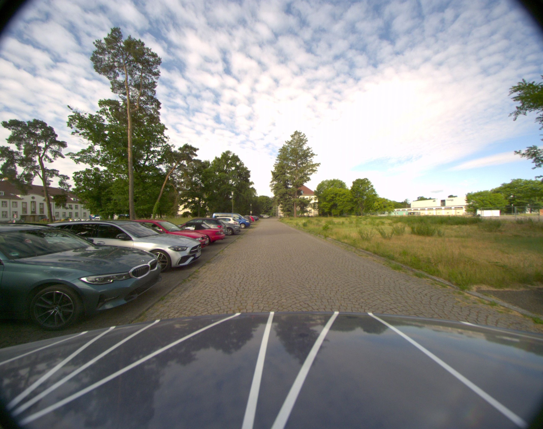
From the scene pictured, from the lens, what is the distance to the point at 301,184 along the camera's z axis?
6442cm

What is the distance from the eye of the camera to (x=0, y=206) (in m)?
68.5

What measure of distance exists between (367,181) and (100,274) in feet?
196

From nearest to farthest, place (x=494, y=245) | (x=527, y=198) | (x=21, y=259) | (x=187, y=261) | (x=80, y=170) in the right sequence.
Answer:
1. (x=21, y=259)
2. (x=187, y=261)
3. (x=527, y=198)
4. (x=494, y=245)
5. (x=80, y=170)

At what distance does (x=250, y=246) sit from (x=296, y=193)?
55527mm

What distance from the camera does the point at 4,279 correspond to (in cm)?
259

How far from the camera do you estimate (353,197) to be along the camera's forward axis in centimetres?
5254

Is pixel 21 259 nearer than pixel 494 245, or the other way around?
pixel 21 259

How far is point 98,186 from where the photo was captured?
59.1 m

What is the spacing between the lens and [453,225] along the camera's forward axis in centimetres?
1715

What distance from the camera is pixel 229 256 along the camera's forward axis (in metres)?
8.19

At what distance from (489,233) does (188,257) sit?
56.8 ft

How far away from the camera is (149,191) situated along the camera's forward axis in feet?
139

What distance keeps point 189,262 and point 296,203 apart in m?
58.7

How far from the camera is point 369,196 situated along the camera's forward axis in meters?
49.8

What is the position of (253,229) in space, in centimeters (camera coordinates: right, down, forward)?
(-239, 156, 2372)

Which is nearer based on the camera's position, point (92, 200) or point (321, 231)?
point (321, 231)

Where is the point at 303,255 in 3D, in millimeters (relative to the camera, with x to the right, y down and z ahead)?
(1217, 1556, 7603)

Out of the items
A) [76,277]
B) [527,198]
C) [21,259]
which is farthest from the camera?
[527,198]

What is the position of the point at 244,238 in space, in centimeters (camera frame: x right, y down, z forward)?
(-208, 165, 1409)

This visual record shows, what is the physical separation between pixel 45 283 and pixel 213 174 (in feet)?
207

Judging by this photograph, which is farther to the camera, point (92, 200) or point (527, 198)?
point (92, 200)

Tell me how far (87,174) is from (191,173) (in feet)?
124
